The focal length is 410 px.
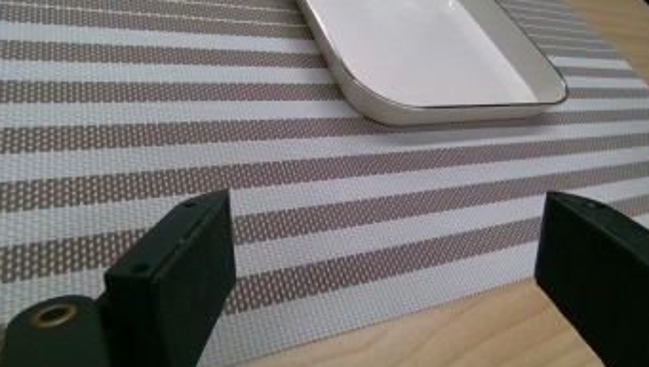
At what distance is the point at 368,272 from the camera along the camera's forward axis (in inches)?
5.77

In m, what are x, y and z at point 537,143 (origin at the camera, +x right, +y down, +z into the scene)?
(0.122, -0.023, 0.228)

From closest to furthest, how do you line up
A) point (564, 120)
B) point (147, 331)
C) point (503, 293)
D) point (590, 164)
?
point (147, 331) → point (503, 293) → point (590, 164) → point (564, 120)

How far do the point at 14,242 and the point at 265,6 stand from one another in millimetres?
163

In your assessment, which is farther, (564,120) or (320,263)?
(564,120)

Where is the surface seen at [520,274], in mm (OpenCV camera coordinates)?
(82, 38, 167)

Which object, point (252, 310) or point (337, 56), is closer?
point (252, 310)

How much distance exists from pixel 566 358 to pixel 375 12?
0.702ft

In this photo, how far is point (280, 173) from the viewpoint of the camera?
161 millimetres

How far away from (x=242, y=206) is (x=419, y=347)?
3.06 inches

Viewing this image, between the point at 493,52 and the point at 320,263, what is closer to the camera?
the point at 320,263

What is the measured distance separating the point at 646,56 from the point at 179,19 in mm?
410

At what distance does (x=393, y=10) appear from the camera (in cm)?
26.6

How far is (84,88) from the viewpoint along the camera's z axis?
15.8 cm

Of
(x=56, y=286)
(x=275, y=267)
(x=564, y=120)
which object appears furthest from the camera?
(x=564, y=120)

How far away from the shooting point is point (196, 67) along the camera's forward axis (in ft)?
0.60

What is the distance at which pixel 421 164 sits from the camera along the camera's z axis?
0.19 m

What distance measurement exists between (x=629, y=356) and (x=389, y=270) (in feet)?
0.28

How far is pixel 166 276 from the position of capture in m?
0.07

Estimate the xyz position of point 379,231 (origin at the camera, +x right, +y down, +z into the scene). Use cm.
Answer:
(2.2, 1.9, 15.9)

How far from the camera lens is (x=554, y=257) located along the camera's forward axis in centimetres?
9.0

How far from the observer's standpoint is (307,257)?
0.14 metres

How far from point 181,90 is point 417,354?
0.14 meters
